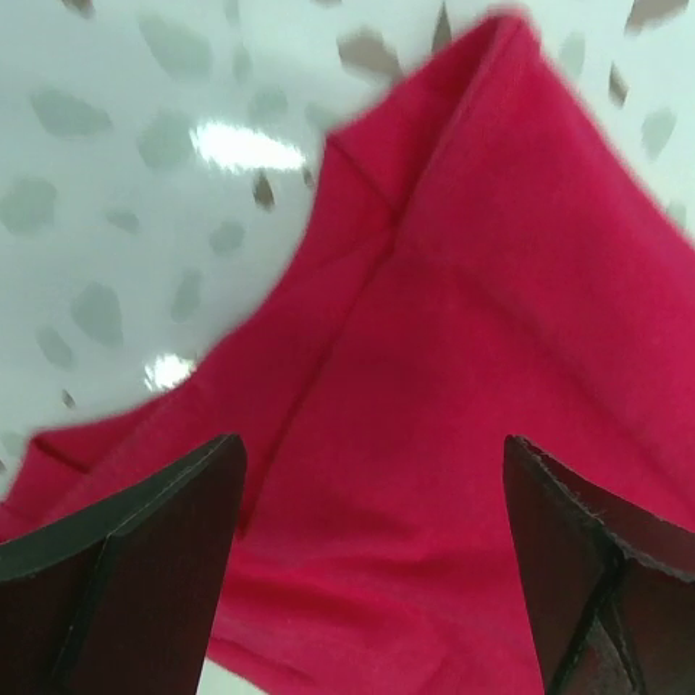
Q: Should the hand be moved left or right to match up with the red cloth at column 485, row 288?
A: right
Q: The red cloth: still ahead of the fingertips after they advance 11 cm in the direction they face? Yes or no?
A: no
